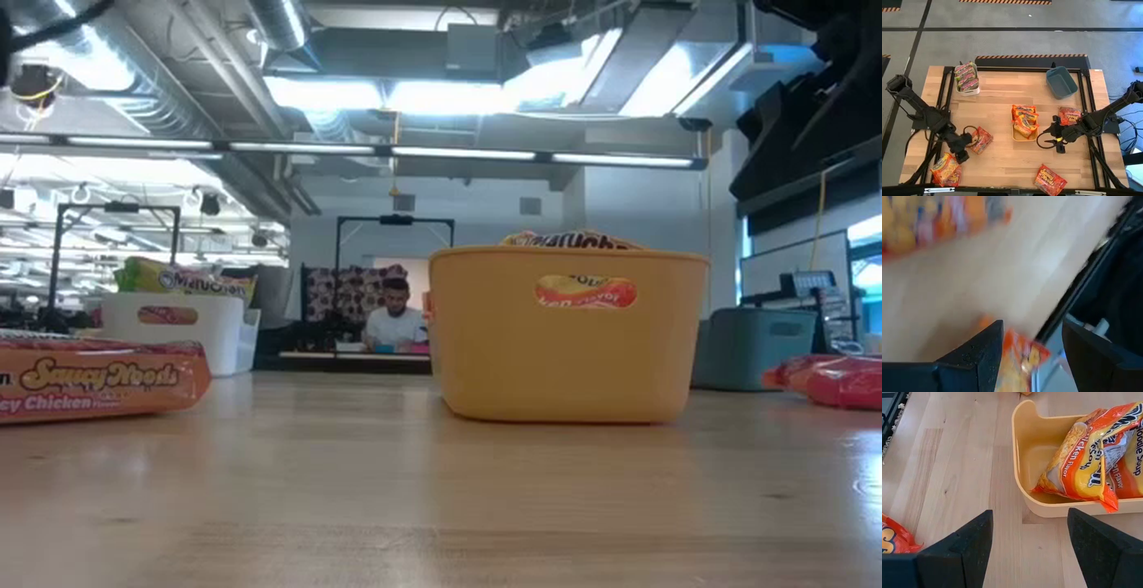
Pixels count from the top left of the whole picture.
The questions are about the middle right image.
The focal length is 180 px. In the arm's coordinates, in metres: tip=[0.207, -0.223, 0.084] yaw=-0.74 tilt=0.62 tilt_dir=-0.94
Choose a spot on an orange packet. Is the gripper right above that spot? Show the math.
Orange packet: pixel (1022, 356)
Where the gripper would land: (975, 282)
Gap right in the picture ≈ 0.031 m
Gap up in the picture ≈ -0.086 m
Picture right, in the arm's axes = (cos(yaw), sin(yaw)) = (cos(-0.74), sin(-0.74)) = (0.738, -0.674)
Picture up, in the arm's axes = (-sin(yaw), cos(yaw)) = (0.674, 0.738)
Move = gap right * picture right + gap up * picture up = 0.031 * (0.738, -0.674) + (-0.086) * (0.674, 0.738) = (-0.035, -0.084) m
Goal = tip + move = (0.207, -0.223) + (-0.035, -0.084) = (0.172, -0.307) m
Length of the move = sqrt((-0.035)^2 + (-0.084)^2) = 0.091 m
Lined up (within 0.02 m)? 0.091 >= 0.02, so no
